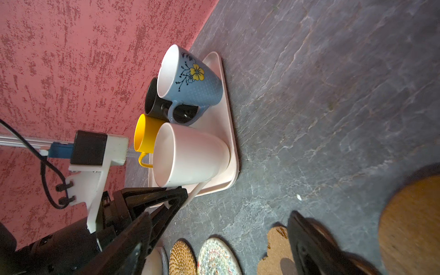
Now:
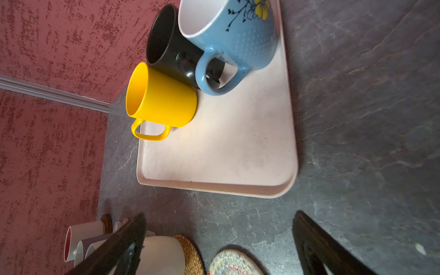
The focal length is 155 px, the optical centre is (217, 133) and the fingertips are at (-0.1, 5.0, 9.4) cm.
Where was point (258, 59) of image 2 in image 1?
[210, 99]
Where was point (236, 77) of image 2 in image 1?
[199, 112]
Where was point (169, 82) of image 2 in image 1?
[160, 123]
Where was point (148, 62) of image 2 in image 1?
[145, 113]
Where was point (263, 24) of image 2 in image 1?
[202, 82]
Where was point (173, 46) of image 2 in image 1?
[158, 101]
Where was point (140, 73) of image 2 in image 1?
[141, 121]
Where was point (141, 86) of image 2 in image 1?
[142, 129]
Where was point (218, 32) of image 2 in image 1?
[175, 92]
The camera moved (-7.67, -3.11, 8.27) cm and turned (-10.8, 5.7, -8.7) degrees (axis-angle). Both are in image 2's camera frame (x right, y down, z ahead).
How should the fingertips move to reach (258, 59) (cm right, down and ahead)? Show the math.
Same point in image 1: (210, 99)
Lens distortion: small
With the camera's turn undone = (210, 99) rotated by (10.8, -5.7, 8.7) degrees = (201, 64)
Parallax in x = 201 − 258 = -57 px
Pixels from centre = 201 − 217 = -16 px
Depth = (focal length × move right − pixels from centre × move ahead) ÷ parallax = (155 × (-7.67) − (-16) × 8.27) ÷ (-57) = (-1188.85 − (-132.32)) ÷ (-57) = -1056.53 ÷ (-57) = 18.5 cm
Right of the camera ≈ 5.0 cm
Down from the camera ≈ -8.3 cm
Offset = (right, down, depth) − fingertips = (5.0, -8.3, 18.5) − (-0.1, 5.0, 9.4) = (5.1, -13.3, 9.1) cm
If I closed now, would that point be between the fingertips? no
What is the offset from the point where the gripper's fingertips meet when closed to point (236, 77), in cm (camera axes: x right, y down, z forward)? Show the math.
Same point in image 1: (199, 112)
Lens distortion: small
With the camera's turn undone = (199, 112) rotated by (10.8, -5.7, 8.7) degrees = (188, 77)
Parallax in x = 188 − 236 = -48 px
Pixels from centre = 188 − 217 = -29 px
Depth = (focal length × move right − pixels from centre × move ahead) ÷ parallax = (155 × (-7.67) − (-29) × 8.27) ÷ (-48) = (-1188.85 − (-239.83)) ÷ (-48) = -949.02 ÷ (-48) = 19.8 cm
Right of the camera ≈ 2.5 cm
Down from the camera ≈ -6.7 cm
Offset = (right, down, depth) − fingertips = (2.5, -6.7, 19.8) − (-0.1, 5.0, 9.4) = (2.6, -11.7, 10.4) cm
If I closed now, would that point be between the fingertips? no
